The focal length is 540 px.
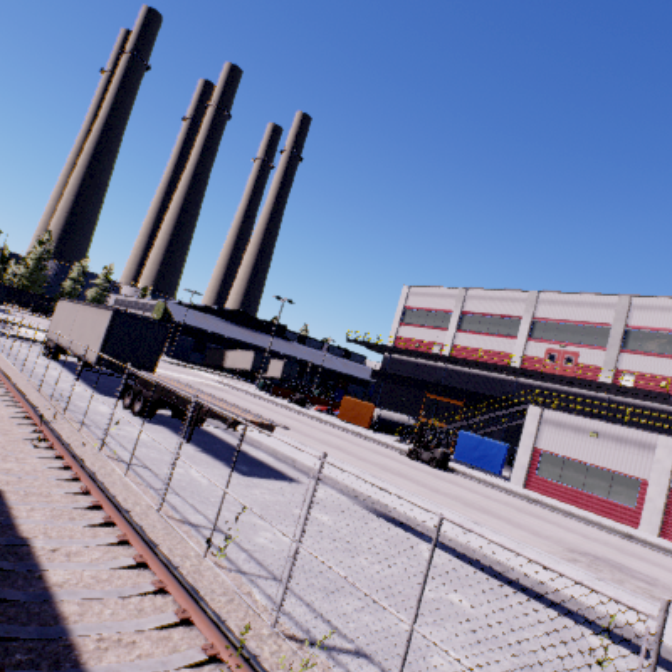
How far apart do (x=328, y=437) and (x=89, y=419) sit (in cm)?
1630

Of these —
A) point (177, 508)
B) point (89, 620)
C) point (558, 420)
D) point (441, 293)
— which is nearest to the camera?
point (89, 620)

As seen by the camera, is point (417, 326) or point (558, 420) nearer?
point (558, 420)

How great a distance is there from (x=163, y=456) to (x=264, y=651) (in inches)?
415

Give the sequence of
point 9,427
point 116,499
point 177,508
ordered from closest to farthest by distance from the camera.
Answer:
point 116,499 → point 177,508 → point 9,427

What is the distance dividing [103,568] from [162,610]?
3.91 ft

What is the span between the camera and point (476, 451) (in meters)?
34.1

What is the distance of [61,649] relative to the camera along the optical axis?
5.28 meters

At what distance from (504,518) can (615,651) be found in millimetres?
10525

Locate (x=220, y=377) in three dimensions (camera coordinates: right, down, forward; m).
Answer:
(-14.38, 5.54, 73.33)

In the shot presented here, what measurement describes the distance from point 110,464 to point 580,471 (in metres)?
25.0

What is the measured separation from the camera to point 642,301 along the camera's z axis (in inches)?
1415

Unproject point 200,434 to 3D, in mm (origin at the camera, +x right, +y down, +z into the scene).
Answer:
(-5206, 3988, 22582)

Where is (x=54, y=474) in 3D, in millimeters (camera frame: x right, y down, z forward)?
(-5004, 2551, 10678)

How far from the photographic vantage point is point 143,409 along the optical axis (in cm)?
2199

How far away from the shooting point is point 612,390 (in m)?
35.7

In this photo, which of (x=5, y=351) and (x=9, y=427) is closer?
(x=9, y=427)

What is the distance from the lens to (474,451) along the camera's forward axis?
34.2 m

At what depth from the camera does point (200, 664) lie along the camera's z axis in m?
5.43

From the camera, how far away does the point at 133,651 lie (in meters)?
5.49

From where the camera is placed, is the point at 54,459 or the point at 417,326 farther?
the point at 417,326

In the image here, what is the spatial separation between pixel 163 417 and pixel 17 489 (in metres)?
15.4

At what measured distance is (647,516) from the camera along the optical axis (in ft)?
81.3
